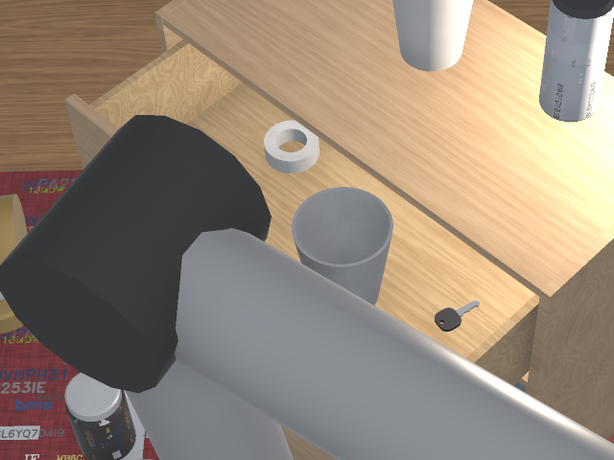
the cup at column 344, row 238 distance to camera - 4.3 ft
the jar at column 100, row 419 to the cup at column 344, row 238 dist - 1.2 ft
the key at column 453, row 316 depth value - 4.2 ft
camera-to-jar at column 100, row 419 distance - 4.8 ft
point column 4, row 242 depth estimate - 5.2 ft
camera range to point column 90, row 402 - 4.8 ft
